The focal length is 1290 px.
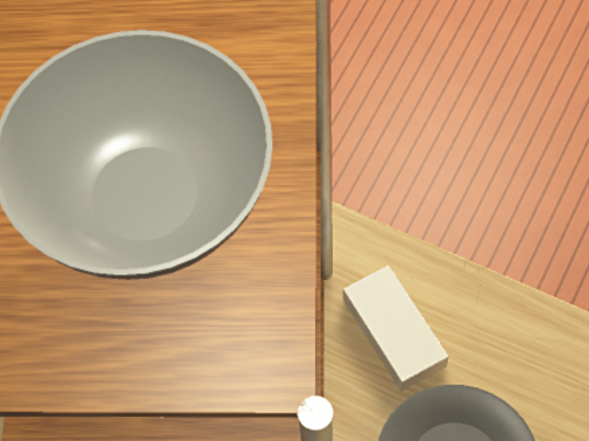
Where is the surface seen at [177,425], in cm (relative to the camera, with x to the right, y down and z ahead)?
(-8.5, 15.0, 93.5)

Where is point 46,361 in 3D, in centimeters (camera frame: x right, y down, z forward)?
(-13.6, 7.7, 70.0)

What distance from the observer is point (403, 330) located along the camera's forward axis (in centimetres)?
120.6

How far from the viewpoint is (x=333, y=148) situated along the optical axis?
2.29 metres

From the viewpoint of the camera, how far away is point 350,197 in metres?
2.25

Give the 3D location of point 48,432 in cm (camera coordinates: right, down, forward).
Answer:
(-18.0, 15.5, 93.5)

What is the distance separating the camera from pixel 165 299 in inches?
28.12

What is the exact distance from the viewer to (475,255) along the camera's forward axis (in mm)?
2190

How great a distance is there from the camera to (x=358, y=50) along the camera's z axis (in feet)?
7.83

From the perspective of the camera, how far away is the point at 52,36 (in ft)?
2.62

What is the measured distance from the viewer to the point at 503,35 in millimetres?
2392

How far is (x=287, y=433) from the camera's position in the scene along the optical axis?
93.0 cm
